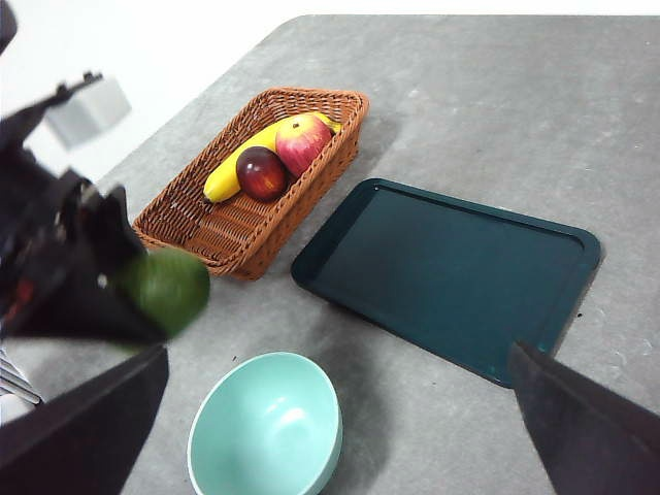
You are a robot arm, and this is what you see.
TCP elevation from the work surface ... 256mm
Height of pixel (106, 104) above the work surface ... 266mm
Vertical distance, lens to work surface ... 363mm
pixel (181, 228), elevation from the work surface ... 23mm
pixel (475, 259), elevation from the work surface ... 0mm
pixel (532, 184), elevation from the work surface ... 0mm
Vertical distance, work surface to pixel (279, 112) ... 35mm
